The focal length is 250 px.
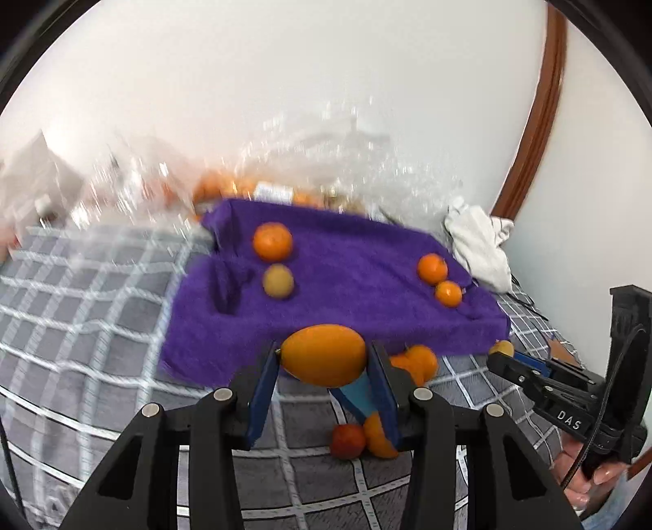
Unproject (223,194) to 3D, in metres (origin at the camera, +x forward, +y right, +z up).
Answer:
(0.352, -0.151, 0.136)

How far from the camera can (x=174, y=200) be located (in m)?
0.261

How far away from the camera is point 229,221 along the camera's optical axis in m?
0.250

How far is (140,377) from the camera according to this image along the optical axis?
0.121m

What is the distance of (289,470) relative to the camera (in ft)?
0.366

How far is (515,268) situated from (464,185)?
284 millimetres

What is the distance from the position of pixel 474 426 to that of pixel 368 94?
0.512m

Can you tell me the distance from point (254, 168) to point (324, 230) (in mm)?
160

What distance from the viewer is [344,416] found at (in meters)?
0.154

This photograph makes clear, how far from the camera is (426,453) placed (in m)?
0.050

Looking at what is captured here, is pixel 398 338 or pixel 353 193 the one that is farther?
pixel 353 193

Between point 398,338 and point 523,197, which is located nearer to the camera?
point 398,338

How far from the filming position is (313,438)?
0.134m

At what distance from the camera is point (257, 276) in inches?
9.18

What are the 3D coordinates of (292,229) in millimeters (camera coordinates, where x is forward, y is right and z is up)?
(318, -37, 68)

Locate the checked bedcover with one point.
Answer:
(82, 326)

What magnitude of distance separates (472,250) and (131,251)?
50.9cm

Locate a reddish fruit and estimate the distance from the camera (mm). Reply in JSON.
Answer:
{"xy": [347, 441], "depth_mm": 123}
